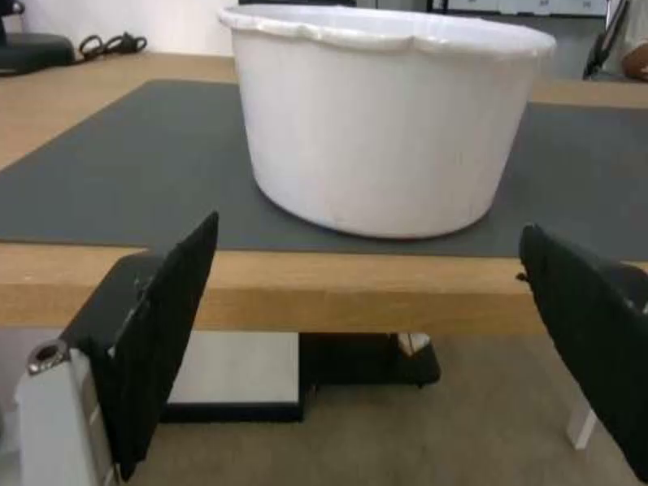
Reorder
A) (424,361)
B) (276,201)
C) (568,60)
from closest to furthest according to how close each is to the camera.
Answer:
1. (276,201)
2. (424,361)
3. (568,60)

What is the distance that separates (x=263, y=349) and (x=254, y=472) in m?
0.239

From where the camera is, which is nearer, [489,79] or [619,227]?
[489,79]

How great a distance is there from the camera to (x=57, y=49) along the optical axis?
61.9 cm

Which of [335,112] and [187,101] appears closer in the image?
[335,112]

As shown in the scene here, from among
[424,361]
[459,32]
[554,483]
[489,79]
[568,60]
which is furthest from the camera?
[568,60]

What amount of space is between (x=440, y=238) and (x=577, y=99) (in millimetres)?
544

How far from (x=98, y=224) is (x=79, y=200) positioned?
0.037 metres

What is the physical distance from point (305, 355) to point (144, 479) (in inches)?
20.25

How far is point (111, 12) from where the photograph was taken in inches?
30.30

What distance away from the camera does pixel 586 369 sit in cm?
9.2

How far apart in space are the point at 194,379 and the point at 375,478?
1.755 ft

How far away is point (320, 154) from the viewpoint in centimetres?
22.5

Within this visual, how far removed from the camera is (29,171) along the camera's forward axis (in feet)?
1.000

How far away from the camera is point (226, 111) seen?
463mm

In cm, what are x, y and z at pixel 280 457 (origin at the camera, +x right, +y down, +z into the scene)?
(-11.5, 43.7, 107.7)

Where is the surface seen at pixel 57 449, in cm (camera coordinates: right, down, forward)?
(-4.2, 2.4, 6.3)

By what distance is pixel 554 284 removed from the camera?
0.334ft

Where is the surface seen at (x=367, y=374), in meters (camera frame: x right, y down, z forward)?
(0.139, 0.311, 1.252)

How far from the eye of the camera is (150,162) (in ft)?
1.080

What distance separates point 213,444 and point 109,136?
883 millimetres

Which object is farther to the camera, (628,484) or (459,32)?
(628,484)

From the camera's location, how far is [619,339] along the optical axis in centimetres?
8.1
